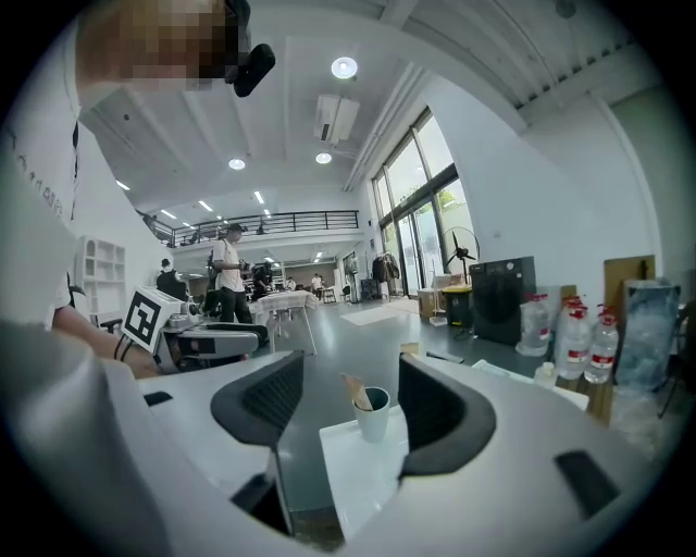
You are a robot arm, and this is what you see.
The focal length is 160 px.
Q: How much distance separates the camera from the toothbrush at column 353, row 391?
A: 26 cm
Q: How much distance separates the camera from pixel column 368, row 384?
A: 117 cm
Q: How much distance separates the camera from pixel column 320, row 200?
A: 615 cm
